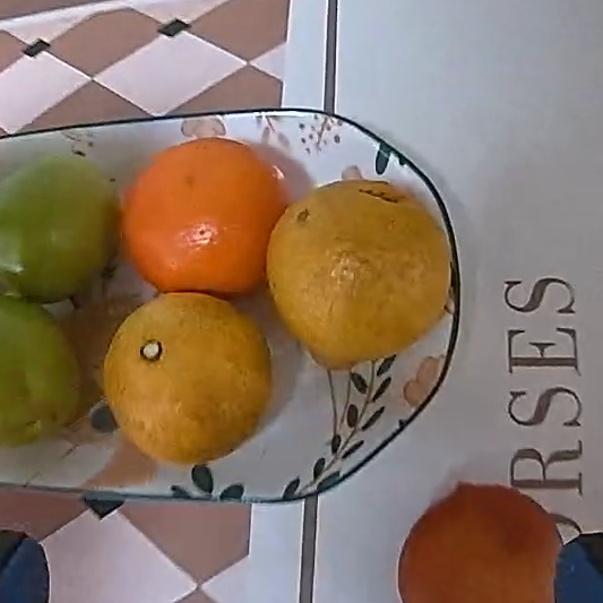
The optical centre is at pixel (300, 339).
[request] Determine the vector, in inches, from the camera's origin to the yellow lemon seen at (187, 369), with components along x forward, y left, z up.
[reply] 8.4, 1.4, -0.2
